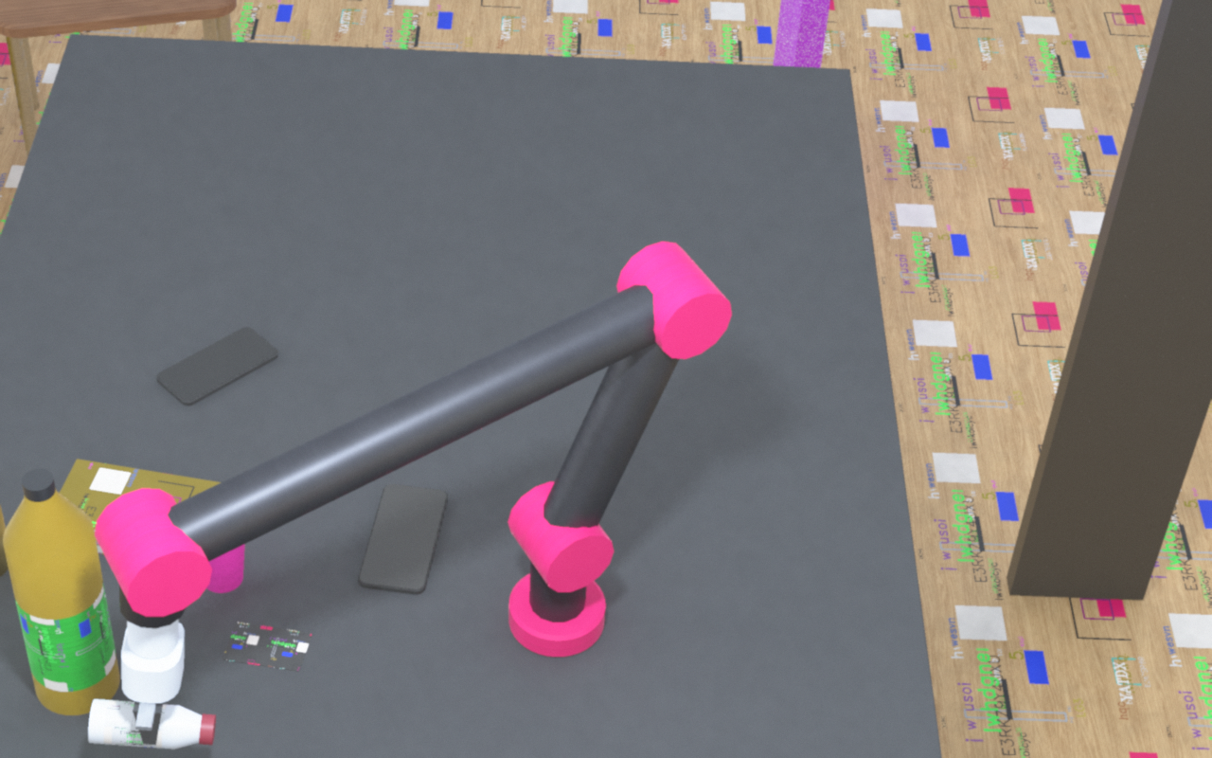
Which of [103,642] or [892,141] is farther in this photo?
[892,141]

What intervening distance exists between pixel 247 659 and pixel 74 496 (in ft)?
1.032

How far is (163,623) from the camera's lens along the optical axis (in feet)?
6.383

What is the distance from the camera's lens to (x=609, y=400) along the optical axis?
6.909 ft

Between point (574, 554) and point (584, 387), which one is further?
point (584, 387)

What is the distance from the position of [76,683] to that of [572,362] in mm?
632

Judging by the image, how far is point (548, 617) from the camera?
2269 millimetres

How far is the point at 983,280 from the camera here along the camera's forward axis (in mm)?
4106

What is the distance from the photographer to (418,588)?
2.333 m

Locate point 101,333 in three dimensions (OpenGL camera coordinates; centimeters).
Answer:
(-63.5, 5.8, -262.7)

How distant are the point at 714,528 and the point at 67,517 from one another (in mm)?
764

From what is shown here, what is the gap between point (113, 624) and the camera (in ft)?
7.498

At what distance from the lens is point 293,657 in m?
2.264

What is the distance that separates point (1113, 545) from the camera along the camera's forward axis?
134.47 inches

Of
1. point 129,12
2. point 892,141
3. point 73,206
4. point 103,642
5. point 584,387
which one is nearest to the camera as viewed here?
point 103,642

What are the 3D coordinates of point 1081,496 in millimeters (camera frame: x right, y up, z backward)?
(761, -189, -3338)

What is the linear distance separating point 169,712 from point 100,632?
13.2 cm
